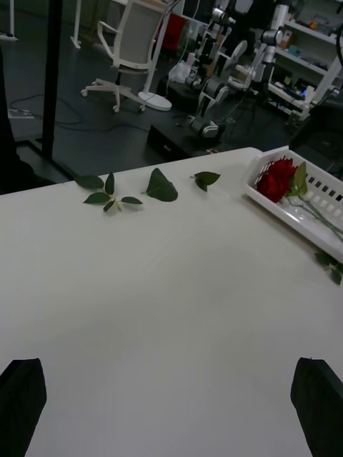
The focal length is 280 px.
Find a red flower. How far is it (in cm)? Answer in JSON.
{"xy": [275, 183], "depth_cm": 79.7}
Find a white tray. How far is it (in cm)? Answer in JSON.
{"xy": [328, 194], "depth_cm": 88.7}
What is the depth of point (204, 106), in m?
2.48
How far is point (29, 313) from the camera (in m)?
0.36
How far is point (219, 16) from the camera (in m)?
2.15
